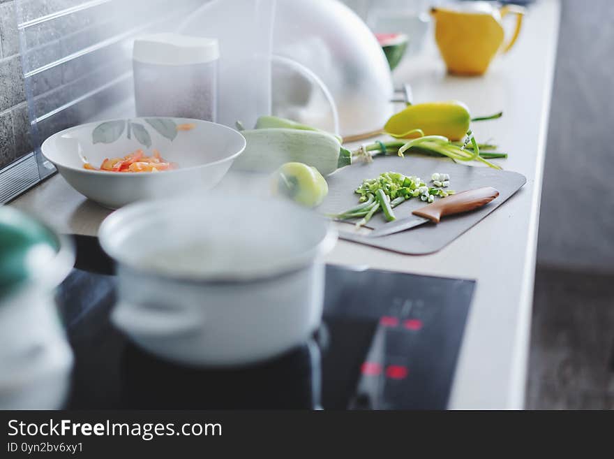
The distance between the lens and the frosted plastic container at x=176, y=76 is 131 centimeters.
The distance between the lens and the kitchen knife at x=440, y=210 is 120 centimeters.
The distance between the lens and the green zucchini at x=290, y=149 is 129 centimeters.
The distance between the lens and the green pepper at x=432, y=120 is 145 centimeters.
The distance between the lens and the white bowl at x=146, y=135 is 130 centimeters.
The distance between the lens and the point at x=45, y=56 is 130 centimeters.
